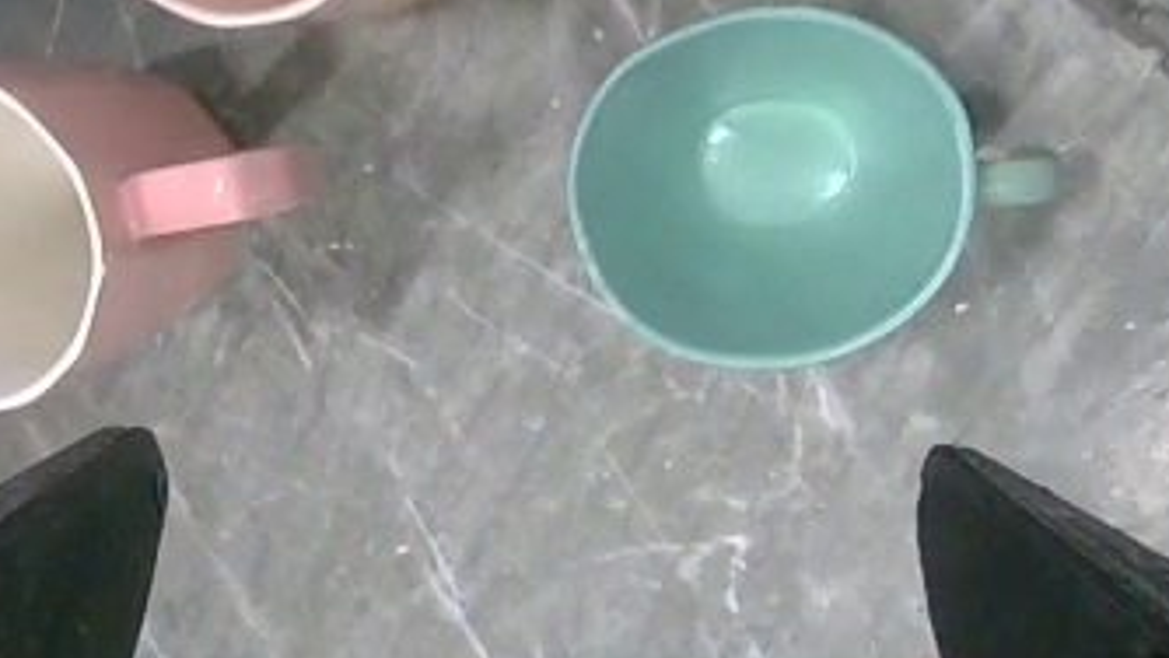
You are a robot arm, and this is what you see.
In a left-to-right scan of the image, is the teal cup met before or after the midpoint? After
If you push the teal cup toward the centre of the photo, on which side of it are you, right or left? Right
